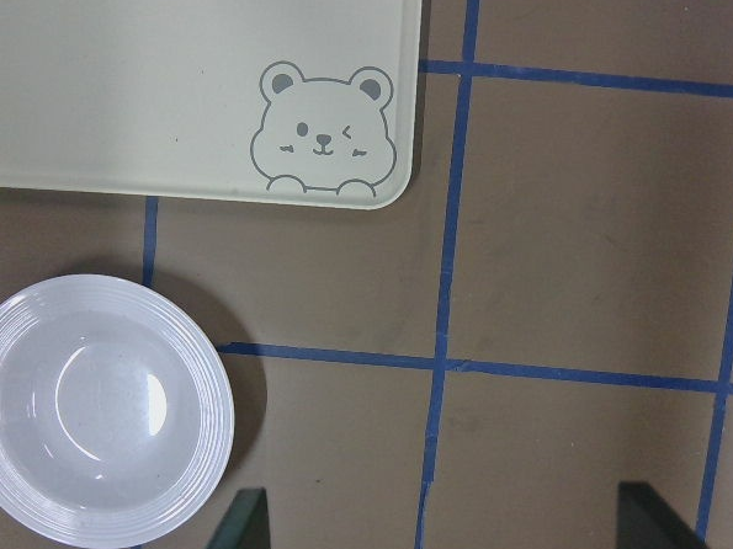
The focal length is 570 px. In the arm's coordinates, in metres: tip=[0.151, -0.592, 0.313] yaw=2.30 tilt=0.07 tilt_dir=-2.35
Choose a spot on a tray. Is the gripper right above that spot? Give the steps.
Tray: at (185, 83)
Where the gripper would land: (414, 347)
Error right in the picture ≈ -0.176 m
Error up in the picture ≈ 0.215 m
Picture right, in the arm's axes = (cos(yaw), sin(yaw)) = (cos(2.30), sin(2.30)) = (-0.666, 0.746)
Picture up, in the arm's axes = (-sin(yaw), cos(yaw)) = (-0.746, -0.666)
Move = error right × picture right + error up × picture up = -0.176 × (-0.666, 0.746) + 0.215 × (-0.746, -0.666) = (-0.043, -0.274) m
New position = tip + move = (0.151, -0.592) + (-0.043, -0.274) = (0.108, -0.866) m
Length of the move = √((-0.043)² + (-0.274)²) = 0.277 m
Lined up (within 0.02 m)? 0.277 ≥ 0.02, so no
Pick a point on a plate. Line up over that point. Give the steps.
Plate: at (111, 427)
Where the gripper would land: (414, 347)
Error right in the picture ≈ -0.253 m
Error up in the picture ≈ -0.061 m
Picture right, in the arm's axes = (cos(yaw), sin(yaw)) = (cos(2.30), sin(2.30)) = (-0.666, 0.746)
Picture up, in the arm's axes = (-sin(yaw), cos(yaw)) = (-0.746, -0.666)
Move = error right × picture right + error up × picture up = -0.253 × (-0.666, 0.746) + (-0.061) × (-0.746, -0.666) = (0.214, -0.148) m
New position = tip + move = (0.151, -0.592) + (0.214, -0.148) = (0.365, -0.740) m
Length of the move = √(0.214² + (-0.148)²) = 0.260 m
Lined up to begin with (within 0.02 m)? 0.260 ≥ 0.02, so no
